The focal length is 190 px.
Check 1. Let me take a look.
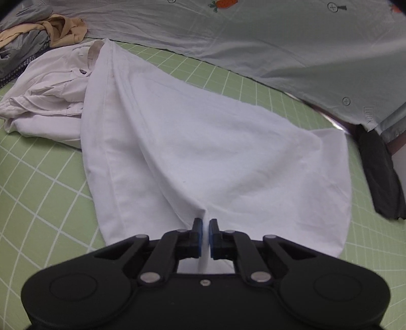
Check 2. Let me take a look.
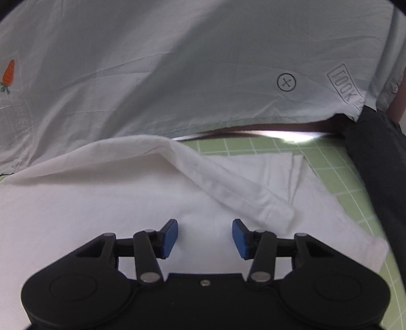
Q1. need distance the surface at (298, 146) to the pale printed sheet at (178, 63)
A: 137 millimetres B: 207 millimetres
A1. B

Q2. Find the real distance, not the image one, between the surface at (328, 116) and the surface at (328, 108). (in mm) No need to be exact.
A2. 13 millimetres

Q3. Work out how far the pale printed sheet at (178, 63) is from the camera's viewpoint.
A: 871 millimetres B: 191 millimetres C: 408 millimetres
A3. B

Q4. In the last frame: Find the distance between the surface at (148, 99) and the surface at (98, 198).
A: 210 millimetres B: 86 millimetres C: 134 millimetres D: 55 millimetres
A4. C

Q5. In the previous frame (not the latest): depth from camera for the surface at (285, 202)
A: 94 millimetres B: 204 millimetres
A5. B

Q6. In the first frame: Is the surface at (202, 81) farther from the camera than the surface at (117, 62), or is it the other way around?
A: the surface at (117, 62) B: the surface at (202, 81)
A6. B

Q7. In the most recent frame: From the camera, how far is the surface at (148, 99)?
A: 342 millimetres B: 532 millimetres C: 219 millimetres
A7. C

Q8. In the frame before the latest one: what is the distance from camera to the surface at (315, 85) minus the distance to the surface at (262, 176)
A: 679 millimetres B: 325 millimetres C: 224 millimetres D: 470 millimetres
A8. C

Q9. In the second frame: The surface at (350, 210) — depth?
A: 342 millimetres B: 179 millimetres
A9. B

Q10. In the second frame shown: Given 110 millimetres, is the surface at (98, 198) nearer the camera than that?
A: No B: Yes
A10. A

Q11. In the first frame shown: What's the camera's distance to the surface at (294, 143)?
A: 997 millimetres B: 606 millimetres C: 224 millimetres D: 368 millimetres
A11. C

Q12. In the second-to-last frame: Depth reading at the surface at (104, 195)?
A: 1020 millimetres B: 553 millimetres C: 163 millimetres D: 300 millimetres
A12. C

